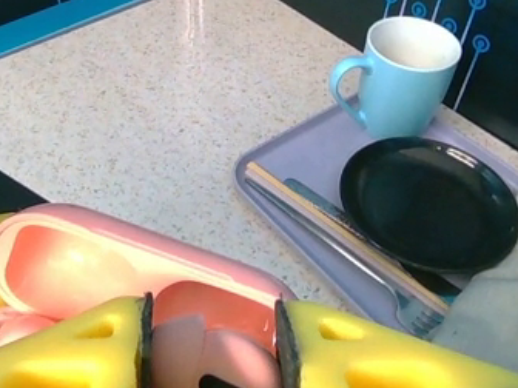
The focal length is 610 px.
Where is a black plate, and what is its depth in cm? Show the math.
Pixel: (424, 200)
Edge pixels: (348, 164), (512, 246)
Size in pixels = √((512 - 348)² + (246 - 164)²) = 183 px
True size ≈ 14.6 cm
Depth = focal length · true size / size in pixels = 610 · 14.6 / 183 = 48.7 cm
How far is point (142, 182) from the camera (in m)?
0.555
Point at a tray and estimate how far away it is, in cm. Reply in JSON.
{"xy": [310, 154], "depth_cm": 57.5}
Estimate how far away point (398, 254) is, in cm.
47.3
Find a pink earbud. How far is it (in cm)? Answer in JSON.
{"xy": [215, 377], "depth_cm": 8.4}
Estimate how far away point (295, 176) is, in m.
0.554
